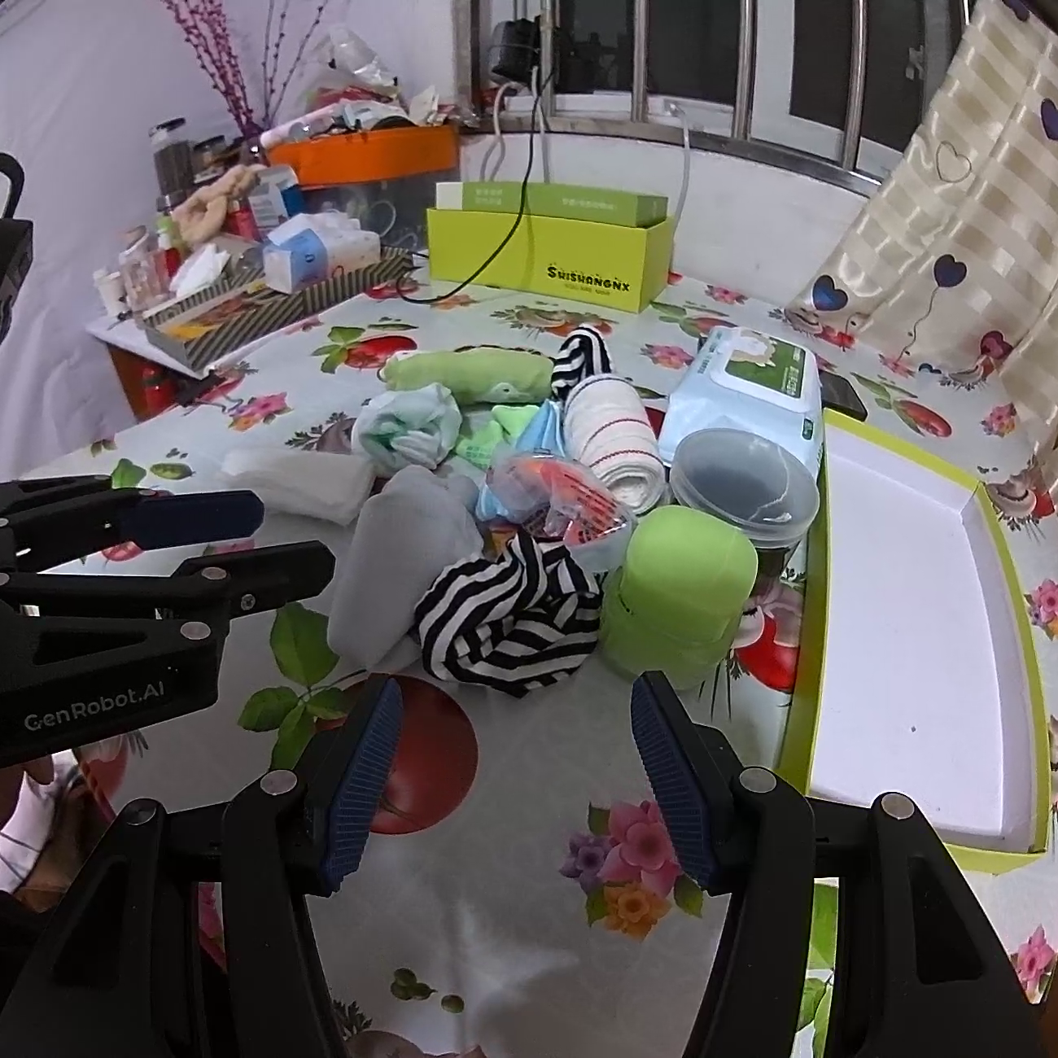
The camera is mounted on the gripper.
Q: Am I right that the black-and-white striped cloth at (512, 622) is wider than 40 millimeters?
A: yes
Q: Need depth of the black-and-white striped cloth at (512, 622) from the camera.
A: Maybe 18.6 centimeters.
